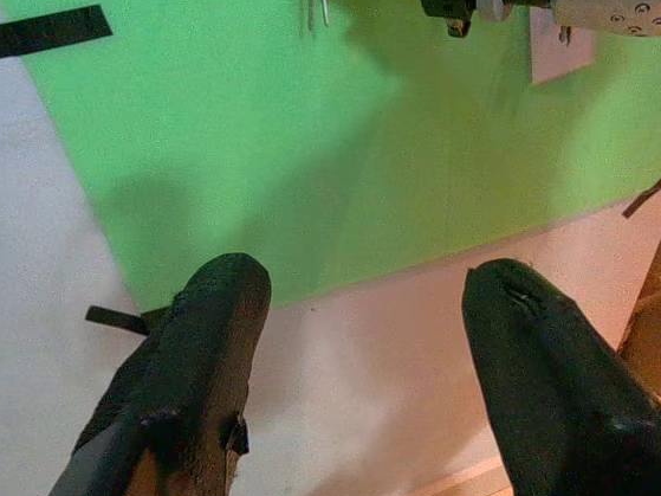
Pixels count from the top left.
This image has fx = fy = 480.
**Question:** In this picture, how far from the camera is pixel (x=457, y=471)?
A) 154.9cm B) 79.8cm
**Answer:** B) 79.8cm

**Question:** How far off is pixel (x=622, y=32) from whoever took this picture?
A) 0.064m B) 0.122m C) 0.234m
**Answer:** C) 0.234m

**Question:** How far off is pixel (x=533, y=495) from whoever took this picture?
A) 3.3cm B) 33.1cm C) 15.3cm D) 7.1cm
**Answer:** D) 7.1cm

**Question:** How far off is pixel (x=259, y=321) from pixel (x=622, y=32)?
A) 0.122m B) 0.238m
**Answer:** B) 0.238m

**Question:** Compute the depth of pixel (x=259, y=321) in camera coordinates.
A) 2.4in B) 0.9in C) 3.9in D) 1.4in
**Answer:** C) 3.9in

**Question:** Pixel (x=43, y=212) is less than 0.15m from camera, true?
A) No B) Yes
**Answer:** A) No

